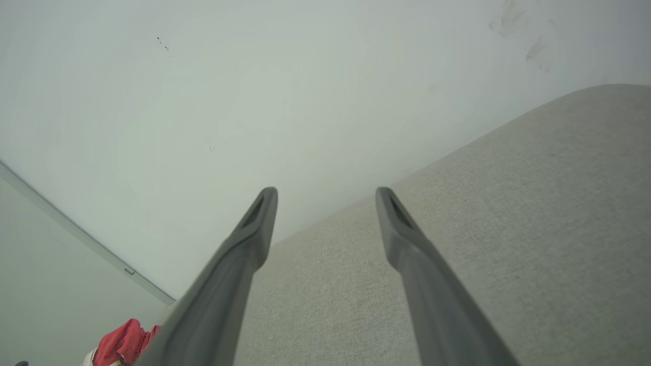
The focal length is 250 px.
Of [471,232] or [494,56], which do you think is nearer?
[471,232]

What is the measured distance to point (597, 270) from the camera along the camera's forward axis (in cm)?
16.7

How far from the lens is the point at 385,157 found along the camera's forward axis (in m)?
0.620

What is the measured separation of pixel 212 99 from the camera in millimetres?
600

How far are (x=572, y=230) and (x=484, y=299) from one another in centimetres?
9.5

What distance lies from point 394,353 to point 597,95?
16.88 inches

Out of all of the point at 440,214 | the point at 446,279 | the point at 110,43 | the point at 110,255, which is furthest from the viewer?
the point at 110,255

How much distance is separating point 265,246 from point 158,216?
88.2 centimetres

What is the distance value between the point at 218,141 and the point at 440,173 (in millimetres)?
537

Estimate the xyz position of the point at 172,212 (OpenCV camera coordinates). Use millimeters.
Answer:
(-483, 104, 778)

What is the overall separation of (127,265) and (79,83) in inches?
26.15

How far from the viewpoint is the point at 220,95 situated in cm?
59.5

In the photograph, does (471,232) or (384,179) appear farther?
(384,179)

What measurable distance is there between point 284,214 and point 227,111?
0.319 meters

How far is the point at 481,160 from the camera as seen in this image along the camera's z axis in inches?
13.73

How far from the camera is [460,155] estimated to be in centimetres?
39.8

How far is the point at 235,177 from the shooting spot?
0.693 metres

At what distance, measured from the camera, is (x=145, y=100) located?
61.9cm

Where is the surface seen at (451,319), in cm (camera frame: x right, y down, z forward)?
(3.0, 3.3, 5.7)

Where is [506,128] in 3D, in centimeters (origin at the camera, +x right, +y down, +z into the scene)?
(28.8, -8.2, 38.5)

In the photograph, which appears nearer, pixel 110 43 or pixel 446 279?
pixel 446 279

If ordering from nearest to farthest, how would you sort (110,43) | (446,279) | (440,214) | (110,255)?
(446,279) < (440,214) < (110,43) < (110,255)

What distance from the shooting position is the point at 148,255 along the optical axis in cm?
88.5
